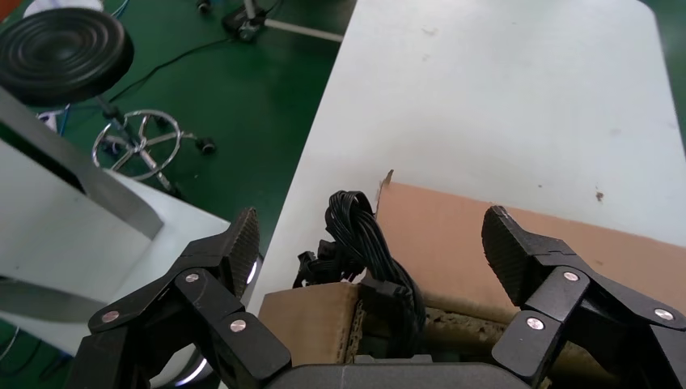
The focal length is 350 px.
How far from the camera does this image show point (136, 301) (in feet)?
0.303

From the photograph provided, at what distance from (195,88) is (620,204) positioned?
1.668m

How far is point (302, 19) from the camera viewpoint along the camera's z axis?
1816 mm

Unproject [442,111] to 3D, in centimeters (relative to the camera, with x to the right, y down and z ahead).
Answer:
(16.1, -14.4, 58.2)

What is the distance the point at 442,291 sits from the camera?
0.603 feet

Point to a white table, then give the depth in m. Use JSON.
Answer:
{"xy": [501, 97], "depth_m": 0.597}

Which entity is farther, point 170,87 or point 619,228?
point 170,87

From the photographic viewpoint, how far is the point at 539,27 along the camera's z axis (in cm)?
67.2

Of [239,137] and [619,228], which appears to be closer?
[619,228]

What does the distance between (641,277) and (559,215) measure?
0.282 metres

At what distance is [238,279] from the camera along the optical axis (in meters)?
0.120

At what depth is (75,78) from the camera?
2.811ft

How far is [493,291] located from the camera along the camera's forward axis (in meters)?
0.189

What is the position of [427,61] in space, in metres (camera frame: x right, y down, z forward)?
(0.146, -0.245, 0.629)

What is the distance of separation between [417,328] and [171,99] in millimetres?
1762

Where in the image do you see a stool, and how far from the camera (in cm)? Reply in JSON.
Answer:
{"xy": [64, 53], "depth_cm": 89.5}

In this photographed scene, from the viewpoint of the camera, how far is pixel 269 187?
1428 millimetres

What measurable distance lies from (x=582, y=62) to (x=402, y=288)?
0.691 m
